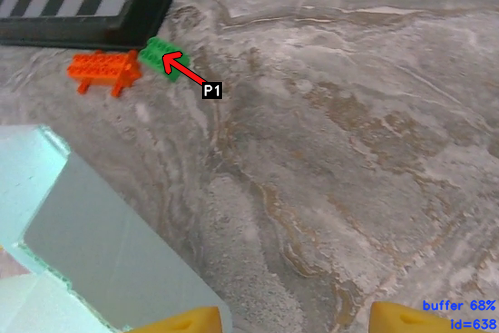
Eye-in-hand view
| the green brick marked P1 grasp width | 3.3cm |
